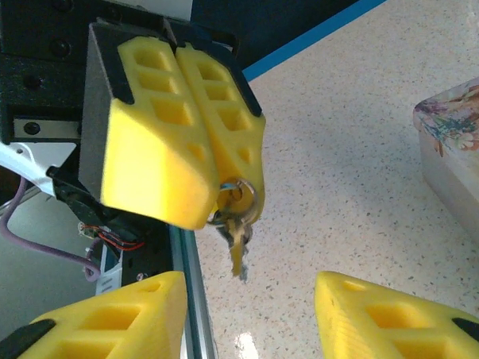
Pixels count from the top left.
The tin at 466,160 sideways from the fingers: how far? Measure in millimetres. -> right 150 mm
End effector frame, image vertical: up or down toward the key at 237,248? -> up
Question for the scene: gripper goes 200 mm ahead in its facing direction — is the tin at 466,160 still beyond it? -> no
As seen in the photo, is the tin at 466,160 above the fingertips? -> yes
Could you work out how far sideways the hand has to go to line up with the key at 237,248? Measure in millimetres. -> left 3 mm
